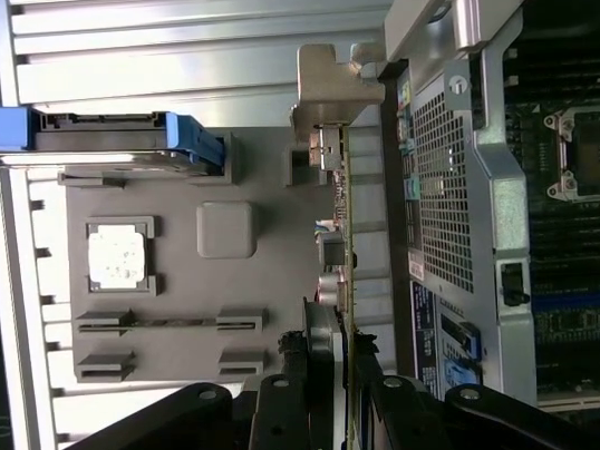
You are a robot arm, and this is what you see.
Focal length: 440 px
What's the length of the vector from the case wall at pixel column 450, row 149 to point column 194, row 103 (centimeters)? Round it. Answer in JSON. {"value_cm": 22}
How far is point column 538, row 211 beyond point column 472, row 26 as seen from the camera (centimeters)? Round it. Answer in JSON. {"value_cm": 15}
How far does point column 309, row 169 lie from the point of view of this shot (centimeters)? Round it. Answer in JSON. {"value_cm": 33}
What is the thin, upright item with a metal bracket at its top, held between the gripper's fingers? A computer expansion card
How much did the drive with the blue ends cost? Can't tell from the photo
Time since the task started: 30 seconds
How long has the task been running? 30 seconds
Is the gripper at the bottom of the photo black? Yes, it's black
What is the depth value of the case wall at pixel column 450, row 149 (centimeters)? Round it. Answer in JSON. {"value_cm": 24}
